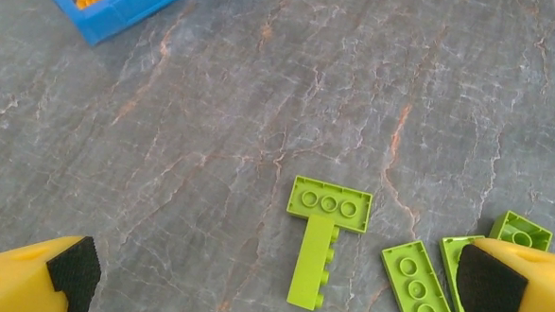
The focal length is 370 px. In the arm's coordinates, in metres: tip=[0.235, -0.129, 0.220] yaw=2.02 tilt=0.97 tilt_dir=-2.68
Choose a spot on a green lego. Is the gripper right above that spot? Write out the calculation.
Green lego: pixel (417, 290)
Where the gripper would land: (291, 300)
Error right in the image ~ 0.092 m
Error up in the image ~ 0.006 m
Image right, in the arm's axes = (cos(yaw), sin(yaw)) = (cos(2.02), sin(2.02)) = (-0.434, 0.901)
Image up, in the arm's axes = (-sin(yaw), cos(yaw)) = (-0.901, -0.434)
Move = error right * image right + error up * image up = 0.092 * (-0.434, 0.901) + 0.006 * (-0.901, -0.434) = (-0.045, 0.080) m
New position = tip + move = (0.235, -0.129) + (-0.045, 0.080) = (0.190, -0.049) m
Length of the move = sqrt((-0.045)**2 + 0.080**2) = 0.092 m
Lined up (within 0.02 m)? 0.092 >= 0.02, so no
